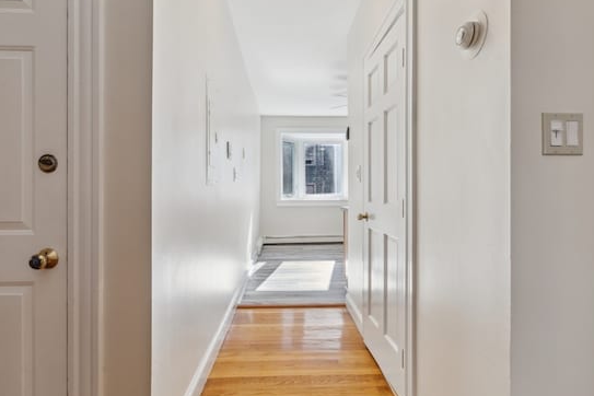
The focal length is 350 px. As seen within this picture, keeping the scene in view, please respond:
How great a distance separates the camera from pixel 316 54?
3.61 metres

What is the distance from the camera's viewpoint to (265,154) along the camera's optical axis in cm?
671

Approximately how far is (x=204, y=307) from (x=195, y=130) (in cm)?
95

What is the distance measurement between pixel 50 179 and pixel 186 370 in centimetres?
102

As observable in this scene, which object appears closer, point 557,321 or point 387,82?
point 557,321

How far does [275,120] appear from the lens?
6.72 m

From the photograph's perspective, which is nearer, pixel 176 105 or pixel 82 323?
pixel 82 323

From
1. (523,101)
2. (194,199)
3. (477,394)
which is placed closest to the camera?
(523,101)

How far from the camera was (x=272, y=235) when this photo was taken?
6718 mm

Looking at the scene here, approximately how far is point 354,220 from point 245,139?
197 centimetres

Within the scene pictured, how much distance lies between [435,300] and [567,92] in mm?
833

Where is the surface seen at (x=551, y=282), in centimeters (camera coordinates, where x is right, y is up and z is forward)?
(69, -23, 95)

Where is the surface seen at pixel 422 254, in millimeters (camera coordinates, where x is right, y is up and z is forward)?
(536, -239, 1500)

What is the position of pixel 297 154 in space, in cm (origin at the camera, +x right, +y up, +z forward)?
(0, 86, 687)

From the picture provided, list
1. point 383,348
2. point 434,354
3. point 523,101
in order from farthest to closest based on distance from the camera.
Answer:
point 383,348
point 434,354
point 523,101

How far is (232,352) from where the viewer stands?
2334 mm

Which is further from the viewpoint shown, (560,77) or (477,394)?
(477,394)

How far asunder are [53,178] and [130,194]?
0.81 feet

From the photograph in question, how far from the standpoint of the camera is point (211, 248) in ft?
6.90

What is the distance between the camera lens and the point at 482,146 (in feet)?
3.48

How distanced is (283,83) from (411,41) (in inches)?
131

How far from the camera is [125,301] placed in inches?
46.6

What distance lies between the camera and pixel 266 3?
103 inches
